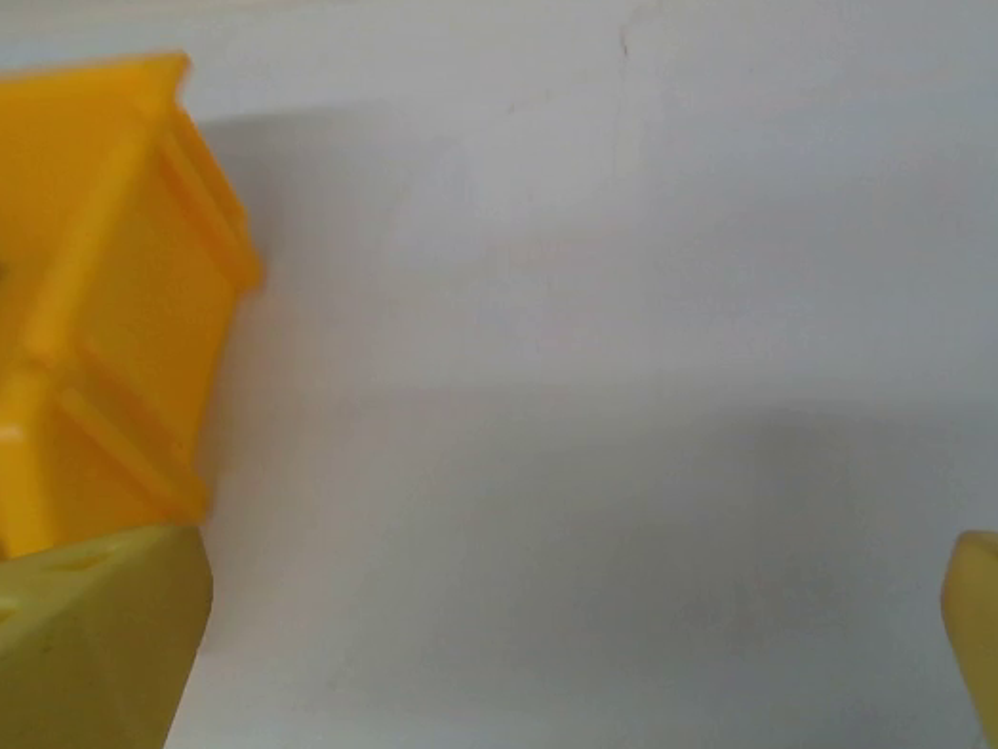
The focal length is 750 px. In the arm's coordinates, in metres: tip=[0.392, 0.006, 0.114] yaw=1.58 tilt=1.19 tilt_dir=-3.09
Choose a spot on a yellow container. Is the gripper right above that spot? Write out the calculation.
Yellow container: at (107, 254)
Spot straight below the gripper: (617, 735)
Offset right in the picture ≈ -0.120 m
Offset up in the picture ≈ 0.093 m
Picture right, in the arm's axes = (cos(yaw), sin(yaw)) = (cos(1.58), sin(1.58)) = (-0.009, 1.000)
Picture up, in the arm's axes = (-sin(yaw), cos(yaw)) = (-1.000, -0.009)
Move = offset right × picture right + offset up × picture up = -0.120 × (-0.009, 1.000) + 0.093 × (-1.000, -0.009) = (-0.092, -0.121) m
Goal = tip + move = (0.392, 0.006) + (-0.092, -0.121) = (0.300, -0.115) m
Distance to move = √((-0.092)² + (-0.121)²) = 0.152 m
Lined up (within 0.02 m)? 0.152 ≥ 0.02, so no
